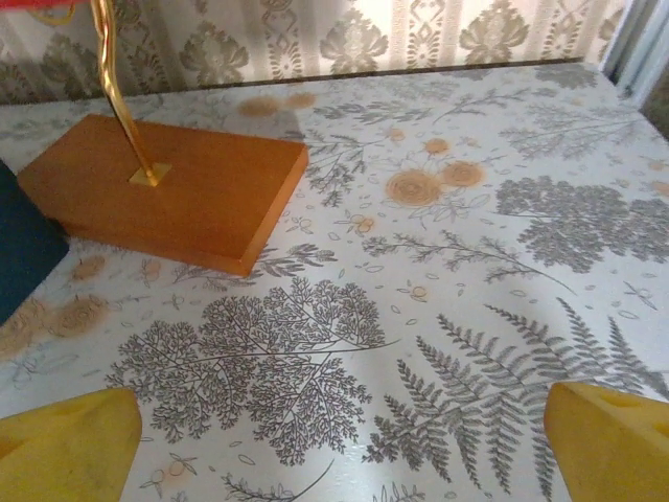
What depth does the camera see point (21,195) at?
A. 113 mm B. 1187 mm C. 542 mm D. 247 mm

D

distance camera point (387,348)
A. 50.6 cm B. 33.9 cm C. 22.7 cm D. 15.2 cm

C

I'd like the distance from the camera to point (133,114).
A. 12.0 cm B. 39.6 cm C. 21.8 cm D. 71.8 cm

B

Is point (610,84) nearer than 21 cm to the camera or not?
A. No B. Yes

A

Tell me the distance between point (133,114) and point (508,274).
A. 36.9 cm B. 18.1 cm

A

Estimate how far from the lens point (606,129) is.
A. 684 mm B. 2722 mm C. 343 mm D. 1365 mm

C

